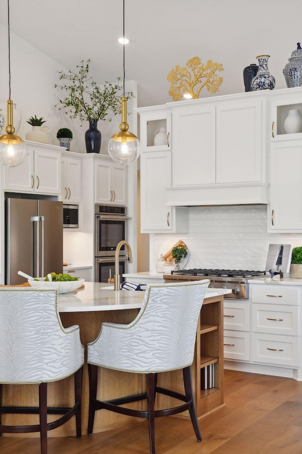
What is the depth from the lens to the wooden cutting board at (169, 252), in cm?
565.2
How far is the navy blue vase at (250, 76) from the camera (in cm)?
503.5
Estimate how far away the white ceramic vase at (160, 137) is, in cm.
555.1
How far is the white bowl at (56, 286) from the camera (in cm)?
334.2
